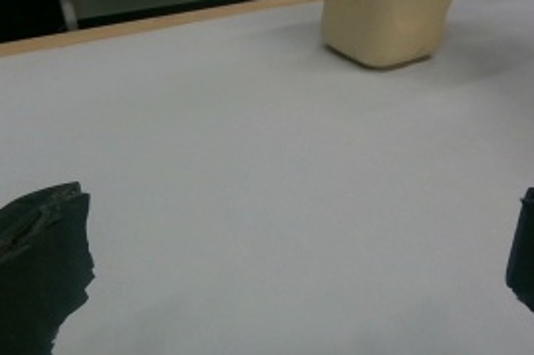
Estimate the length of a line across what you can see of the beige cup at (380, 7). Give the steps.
True span ≈ 9.7 cm
Endpoints: (324, 7), (448, 7)
Span in the image = 448 - 324 = 124 px
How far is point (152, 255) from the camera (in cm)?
19.3
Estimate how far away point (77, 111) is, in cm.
29.2
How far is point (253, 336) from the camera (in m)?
0.162
